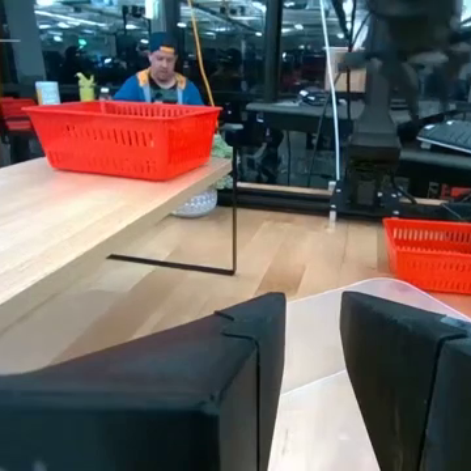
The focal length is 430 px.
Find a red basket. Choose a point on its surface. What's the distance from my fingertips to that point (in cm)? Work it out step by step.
Where the fingertips would meet: pixel (315, 314), depth ≈ 11.0 cm
Red basket: pixel (143, 141), depth ≈ 37.4 cm
Forward = object depth - fingertip depth = 37.4 - 11.0 = 26.4 cm
Right of the fingertips ≈ -12.7 cm
Down from the fingertips ≈ -10.6 cm
Straight-line distance = √(forward² + right² + down²) = √(26.4² + (-12.7)² + (-10.6)²) = 31.2 cm
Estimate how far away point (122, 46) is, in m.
2.95
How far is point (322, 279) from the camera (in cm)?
55.9
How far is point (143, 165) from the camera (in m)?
0.38
